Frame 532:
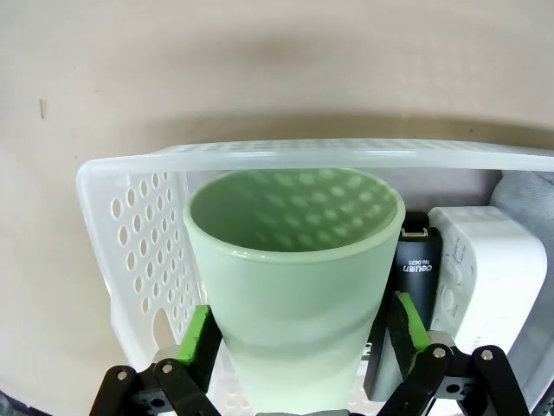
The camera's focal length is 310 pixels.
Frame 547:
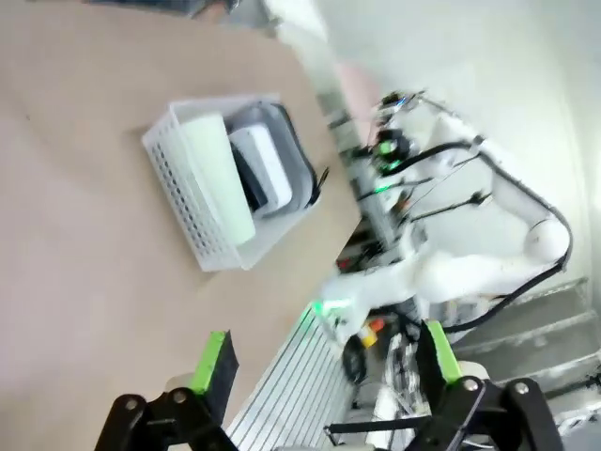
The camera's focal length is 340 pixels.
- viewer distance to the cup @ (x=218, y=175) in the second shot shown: 41.8 cm
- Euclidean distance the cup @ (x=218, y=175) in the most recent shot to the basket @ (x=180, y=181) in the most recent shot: 5.6 cm
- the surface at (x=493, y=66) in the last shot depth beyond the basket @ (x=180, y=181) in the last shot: 210.3 cm
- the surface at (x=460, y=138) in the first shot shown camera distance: 16.8 cm
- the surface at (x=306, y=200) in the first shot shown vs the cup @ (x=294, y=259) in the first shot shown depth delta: 4.1 cm
